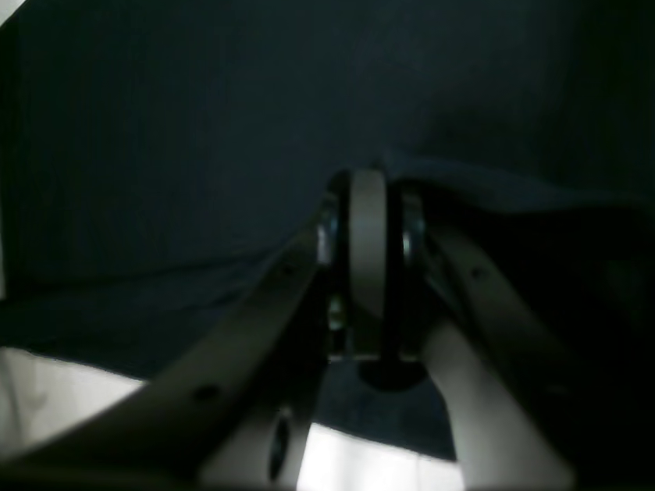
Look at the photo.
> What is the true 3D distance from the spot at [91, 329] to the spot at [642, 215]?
Approximately 41cm.
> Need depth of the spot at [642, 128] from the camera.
Roughly 12cm.
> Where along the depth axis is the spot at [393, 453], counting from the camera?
Depth: 21cm.
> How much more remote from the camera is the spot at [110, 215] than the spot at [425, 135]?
I'd say 19cm.
